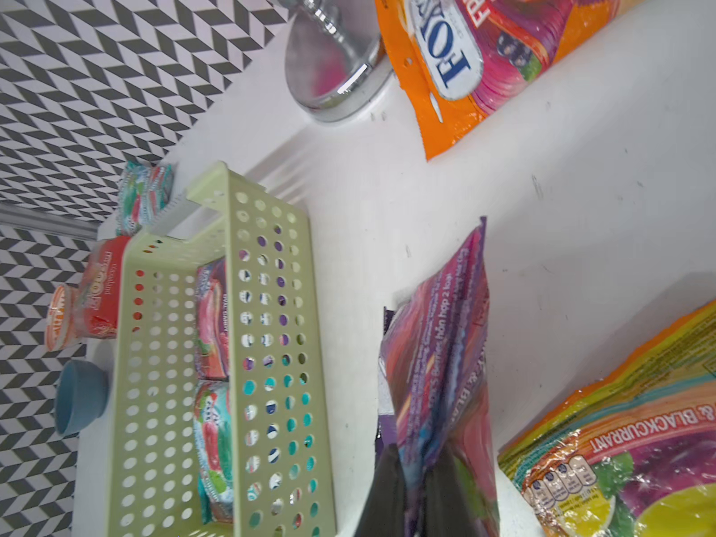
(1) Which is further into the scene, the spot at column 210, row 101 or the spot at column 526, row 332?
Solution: The spot at column 210, row 101.
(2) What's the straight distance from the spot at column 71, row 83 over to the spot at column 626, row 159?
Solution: Roughly 64.8cm.
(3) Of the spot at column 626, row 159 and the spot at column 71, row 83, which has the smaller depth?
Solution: The spot at column 626, row 159.
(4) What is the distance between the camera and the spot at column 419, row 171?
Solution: Roughly 23.1cm.
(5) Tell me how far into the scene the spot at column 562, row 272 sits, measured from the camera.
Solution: Roughly 15.7cm.
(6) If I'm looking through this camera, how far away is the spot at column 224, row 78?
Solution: Roughly 46.7cm.
